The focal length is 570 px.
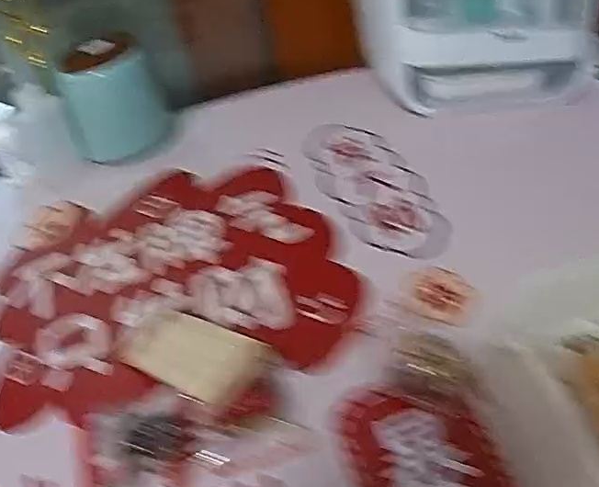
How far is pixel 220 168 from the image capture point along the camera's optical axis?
597 millimetres

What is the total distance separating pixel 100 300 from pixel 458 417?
12.25 inches

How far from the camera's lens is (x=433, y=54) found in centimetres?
56.1

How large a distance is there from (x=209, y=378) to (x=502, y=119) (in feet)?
1.514

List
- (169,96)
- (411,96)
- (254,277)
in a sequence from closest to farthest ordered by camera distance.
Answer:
(254,277) → (411,96) → (169,96)

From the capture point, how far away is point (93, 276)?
1.626 ft

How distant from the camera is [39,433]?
14.71 inches

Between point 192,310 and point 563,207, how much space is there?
0.352 m

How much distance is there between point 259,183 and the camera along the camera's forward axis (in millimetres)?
567

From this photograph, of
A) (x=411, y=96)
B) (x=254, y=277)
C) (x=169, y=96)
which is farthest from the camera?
(x=169, y=96)

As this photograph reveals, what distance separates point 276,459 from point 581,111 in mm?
556

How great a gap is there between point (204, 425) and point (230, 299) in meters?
0.117

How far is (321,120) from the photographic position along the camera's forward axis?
0.645 m

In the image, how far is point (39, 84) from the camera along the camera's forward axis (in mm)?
569

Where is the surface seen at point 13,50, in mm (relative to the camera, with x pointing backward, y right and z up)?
(-618, -343, 263)

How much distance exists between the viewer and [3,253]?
1.802 feet

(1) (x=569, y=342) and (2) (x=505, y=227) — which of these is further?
(2) (x=505, y=227)

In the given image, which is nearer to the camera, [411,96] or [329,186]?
[329,186]

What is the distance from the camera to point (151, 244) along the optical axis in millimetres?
516

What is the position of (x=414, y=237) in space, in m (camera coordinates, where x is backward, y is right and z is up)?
(-0.482, 0.099, 0.007)

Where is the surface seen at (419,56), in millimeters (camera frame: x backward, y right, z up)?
(-564, 125, 200)

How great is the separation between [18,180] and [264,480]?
19.82 inches
